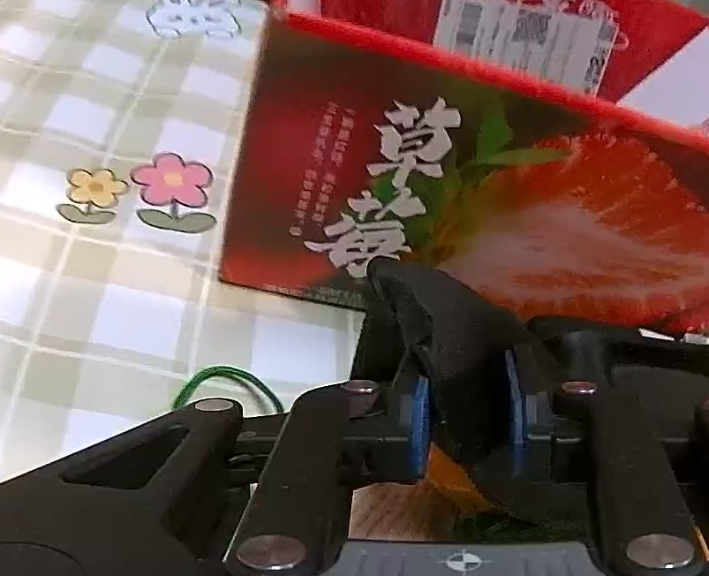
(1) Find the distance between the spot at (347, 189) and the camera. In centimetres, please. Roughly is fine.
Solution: The range from the camera to the spot at (347, 189) is 25 cm.
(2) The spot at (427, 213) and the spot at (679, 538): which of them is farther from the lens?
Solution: Out of the spot at (427, 213) and the spot at (679, 538), the one further from the camera is the spot at (427, 213).
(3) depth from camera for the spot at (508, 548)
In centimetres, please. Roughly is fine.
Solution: The spot at (508, 548) lies at roughly 6 cm from the camera.
